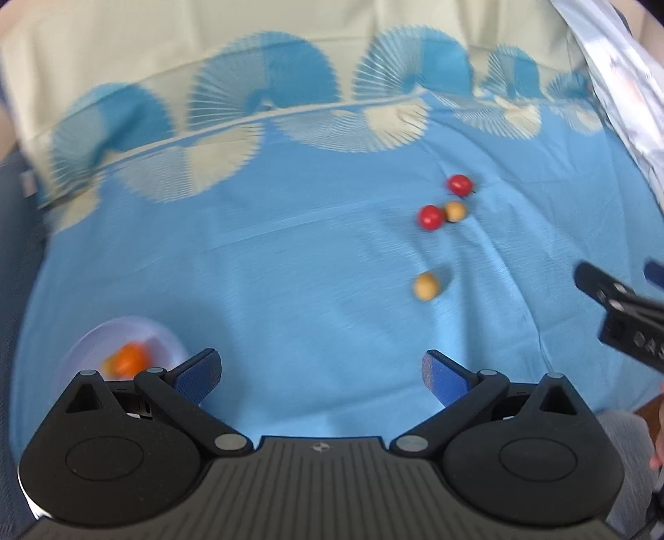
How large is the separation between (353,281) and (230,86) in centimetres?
38.4

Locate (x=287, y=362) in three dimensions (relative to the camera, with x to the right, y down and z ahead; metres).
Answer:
(-0.033, 0.076, 0.269)

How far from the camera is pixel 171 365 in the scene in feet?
0.845

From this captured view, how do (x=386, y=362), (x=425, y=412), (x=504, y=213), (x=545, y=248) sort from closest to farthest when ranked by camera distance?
(x=425, y=412), (x=386, y=362), (x=545, y=248), (x=504, y=213)

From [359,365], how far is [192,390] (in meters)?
0.180

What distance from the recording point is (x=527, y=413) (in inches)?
2.47

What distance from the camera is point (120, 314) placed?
0.994ft

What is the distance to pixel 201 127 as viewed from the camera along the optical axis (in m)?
0.452

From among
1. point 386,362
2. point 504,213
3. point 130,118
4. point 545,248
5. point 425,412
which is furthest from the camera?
point 130,118

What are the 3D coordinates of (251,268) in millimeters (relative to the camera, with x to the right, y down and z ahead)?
(-78, -10, 327)

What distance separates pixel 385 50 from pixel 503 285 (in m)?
0.447

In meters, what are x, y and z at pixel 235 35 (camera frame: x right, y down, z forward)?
(-0.140, -0.384, 0.362)

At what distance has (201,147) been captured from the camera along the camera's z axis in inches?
17.18

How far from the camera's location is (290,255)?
33.3 cm

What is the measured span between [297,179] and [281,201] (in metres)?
0.044

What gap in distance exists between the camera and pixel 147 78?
0.357 m

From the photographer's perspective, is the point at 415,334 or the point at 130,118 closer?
the point at 415,334

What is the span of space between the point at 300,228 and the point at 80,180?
0.425 metres

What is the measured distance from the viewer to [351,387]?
252mm

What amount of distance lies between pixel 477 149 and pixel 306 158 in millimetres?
264

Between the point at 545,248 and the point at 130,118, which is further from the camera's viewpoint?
the point at 130,118

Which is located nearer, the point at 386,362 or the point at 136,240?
the point at 386,362

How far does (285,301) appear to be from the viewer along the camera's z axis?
0.997 ft
